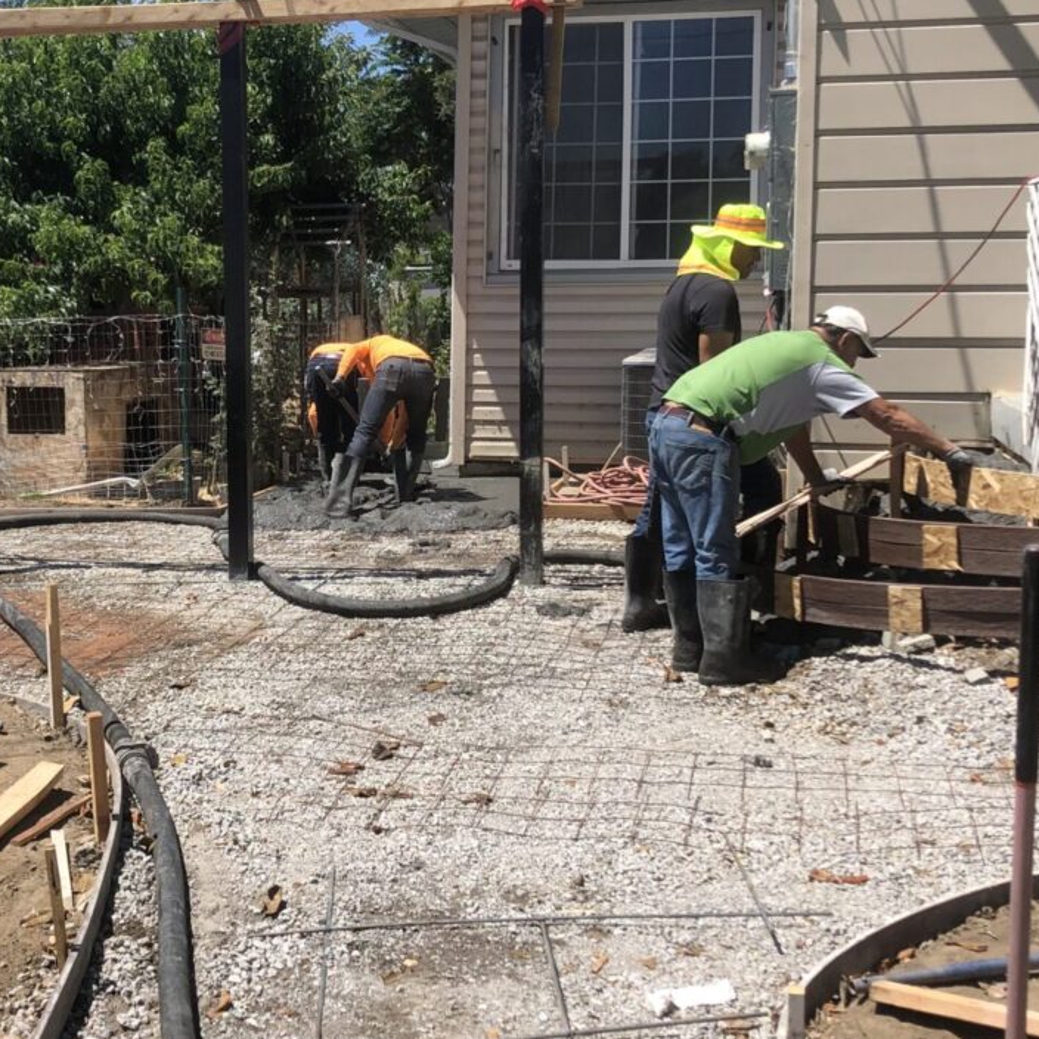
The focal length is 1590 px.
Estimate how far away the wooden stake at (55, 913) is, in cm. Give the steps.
Opposite edges: (49, 848), (63, 964)
Real size: about 30.7 cm
Apparent size = sqrt((63 - 49)^2 + (964 - 848)^2) = 117 px
Depth = focal length * real size / apparent size = 1590 * 30.7 / 117 = 417.2 cm
